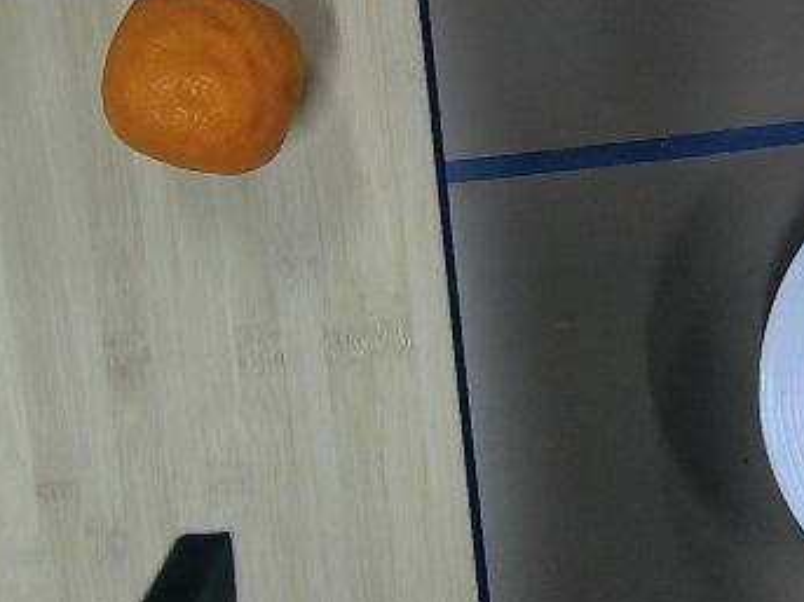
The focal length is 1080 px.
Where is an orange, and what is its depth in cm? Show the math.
Position in the image: (202, 73)
Opposite edges: (111, 47), (294, 108)
Size in pixels = sqrt((294 - 111)^2 + (108 - 47)^2) = 193 px
Actual size ≈ 6.9 cm
Distance from the camera = focal length * actual size / size in pixels = 1080 * 6.9 / 193 = 38.6 cm
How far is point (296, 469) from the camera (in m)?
0.47
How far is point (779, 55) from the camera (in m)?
0.47
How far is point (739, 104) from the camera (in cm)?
47.4
